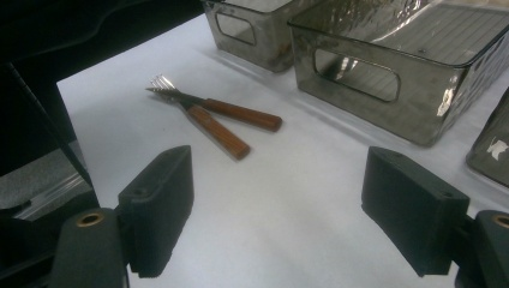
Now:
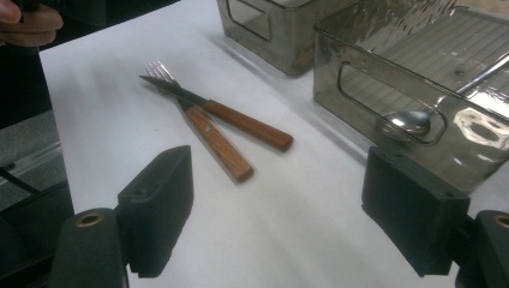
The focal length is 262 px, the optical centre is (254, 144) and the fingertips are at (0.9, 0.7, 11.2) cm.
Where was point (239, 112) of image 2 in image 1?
[235, 105]
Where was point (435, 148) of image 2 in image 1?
[397, 105]
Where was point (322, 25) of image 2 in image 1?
[294, 21]
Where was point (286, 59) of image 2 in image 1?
[270, 58]
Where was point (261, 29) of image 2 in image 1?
[247, 36]
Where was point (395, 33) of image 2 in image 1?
[364, 26]
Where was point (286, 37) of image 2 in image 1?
[268, 39]
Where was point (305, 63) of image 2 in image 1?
[288, 59]
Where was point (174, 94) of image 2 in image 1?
[176, 98]
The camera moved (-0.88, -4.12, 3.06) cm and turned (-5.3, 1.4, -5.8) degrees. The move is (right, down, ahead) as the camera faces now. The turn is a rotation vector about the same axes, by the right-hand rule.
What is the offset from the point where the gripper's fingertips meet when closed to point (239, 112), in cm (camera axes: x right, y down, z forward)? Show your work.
Match in image 1: (235, 105)
Lens distortion: small
Without the rotation = (235, 105) rotated by (5.3, -1.4, 5.8) degrees = (234, 78)
Disparity in y = 78 - 112 = -34 px
Pixels from centre = 78 - 144 = -66 px
Depth = (focal length · move down - pixels from centre · move ahead) / disparity = (262 · (-4.12) - (-66) · 3.06) / (-34) = (-1079.44 - (-201.96)) / (-34) = -877.48 / (-34) = 25.8 cm
Right of the camera = (x - centre x) · depth / focal length = (239 - 254) · 25.8 / 262 = -1.5 cm
Down from the camera = (y - centre y) · depth / focal length = (112 - 144) · 25.8 / 262 = -3.2 cm
From the fingertips = (right, down, depth) - fingertips = (-1.5, -3.2, 25.8) - (0.9, 0.7, 11.2) = (-2.4, -3.9, 14.6) cm
Is that point where the fingertips would close? no
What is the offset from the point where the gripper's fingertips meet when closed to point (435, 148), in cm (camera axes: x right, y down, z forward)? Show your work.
Match in image 1: (397, 105)
Lens distortion: small
Without the rotation = (397, 105) rotated by (5.3, -1.4, 5.8) degrees = (395, 95)
Disparity in y = 95 - 148 = -53 px
Pixels from centre = 95 - 144 = -49 px
Depth = (focal length · move down - pixels from centre · move ahead) / disparity = (262 · (-4.12) - (-49) · 3.06) / (-53) = (-1079.44 - (-149.94)) / (-53) = -929.5 / (-53) = 17.5 cm
Right of the camera = (x - centre x) · depth / focal length = (435 - 254) · 17.5 / 262 = 12.1 cm
Down from the camera = (y - centre y) · depth / focal length = (148 - 144) · 17.5 / 262 = 0.3 cm
From the fingertips = (right, down, depth) - fingertips = (12.1, 0.3, 17.5) - (0.9, 0.7, 11.2) = (11.2, -0.4, 6.3) cm
Is that point where the fingertips would close? no
